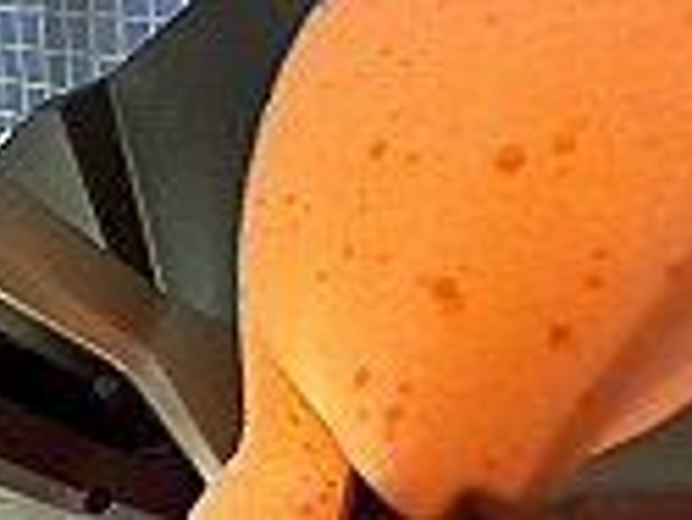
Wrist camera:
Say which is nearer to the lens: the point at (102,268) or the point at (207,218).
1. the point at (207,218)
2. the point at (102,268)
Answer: 2
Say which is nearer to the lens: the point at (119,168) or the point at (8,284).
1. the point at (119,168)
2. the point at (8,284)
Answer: 2
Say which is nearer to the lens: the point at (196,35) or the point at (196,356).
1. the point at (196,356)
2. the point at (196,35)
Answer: 1
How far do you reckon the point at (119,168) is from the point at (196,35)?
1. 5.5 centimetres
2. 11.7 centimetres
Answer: 2
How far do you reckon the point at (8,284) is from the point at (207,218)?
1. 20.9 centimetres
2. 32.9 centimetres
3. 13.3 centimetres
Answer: 1
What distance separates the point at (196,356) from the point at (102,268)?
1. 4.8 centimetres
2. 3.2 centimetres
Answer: 1
